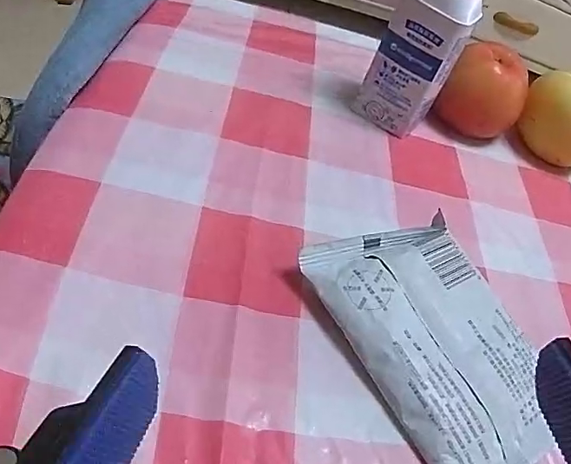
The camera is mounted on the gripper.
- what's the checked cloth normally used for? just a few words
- covering a table
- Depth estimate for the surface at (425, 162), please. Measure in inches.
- around 13.9 inches
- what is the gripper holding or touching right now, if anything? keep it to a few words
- nothing, it's empty
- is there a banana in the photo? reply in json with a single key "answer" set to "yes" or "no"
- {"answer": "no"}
